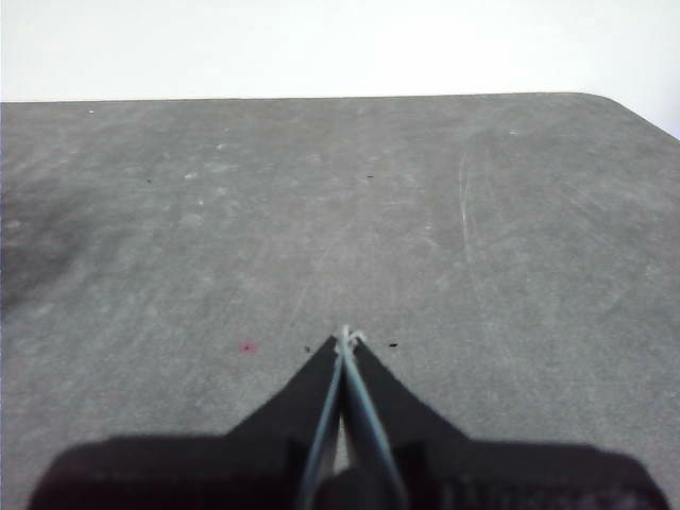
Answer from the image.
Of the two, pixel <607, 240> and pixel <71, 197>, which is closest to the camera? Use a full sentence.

Of the two, pixel <607, 240> and pixel <71, 197>, the one nearest the camera is pixel <607, 240>.

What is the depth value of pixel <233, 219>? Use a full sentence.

From the lens, pixel <233, 219> is about 42.6 centimetres away.

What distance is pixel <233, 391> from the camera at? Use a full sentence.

The range from the camera to pixel <233, 391> is 26.8 centimetres.

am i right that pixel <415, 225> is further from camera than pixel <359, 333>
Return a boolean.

True

